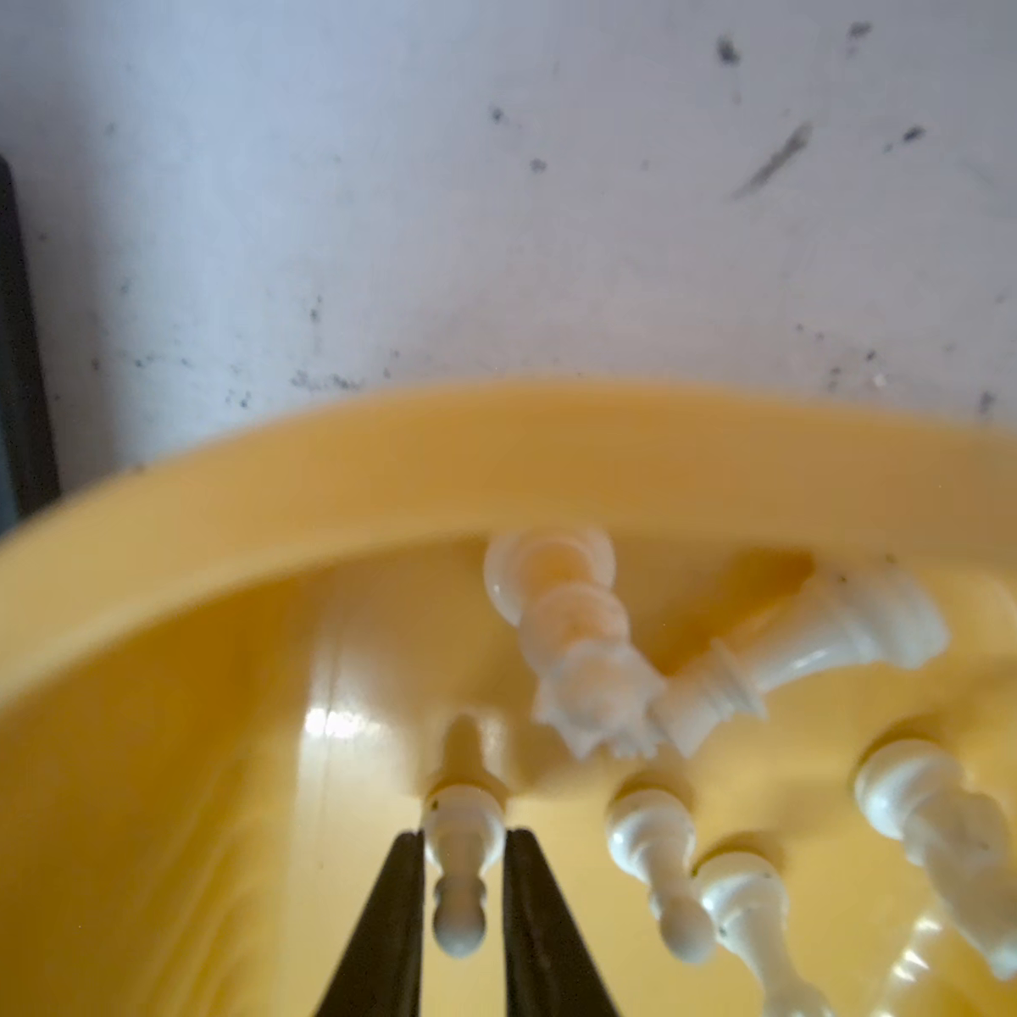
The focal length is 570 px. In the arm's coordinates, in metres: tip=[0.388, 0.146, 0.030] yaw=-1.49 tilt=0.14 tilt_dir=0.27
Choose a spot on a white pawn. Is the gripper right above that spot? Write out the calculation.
White pawn: pixel (651, 824)
Going straight down, the gripper lands at: (456, 862)
Gap right in the image ≈ 0.035 m
Gap up in the image ≈ 0.000 m
Image right, in the arm's axes = (cos(yaw), sin(yaw)) = (cos(-1.49), sin(-1.49)) = (0.081, -0.997)
Image up, in the arm's axes = (-sin(yaw), cos(yaw)) = (0.997, 0.081)
Move = gap right · image right + gap up · image up = 0.035 · (0.081, -0.997) + 0.000 · (0.997, 0.081) = (0.003, -0.035) m
Target = tip + move = (0.388, 0.146) + (0.003, -0.035) = (0.391, 0.111) m
Length of the move = √(0.003² + (-0.035)²) = 0.035 m
Lined up (within 0.02 m)? 0.035 ≥ 0.02, so no
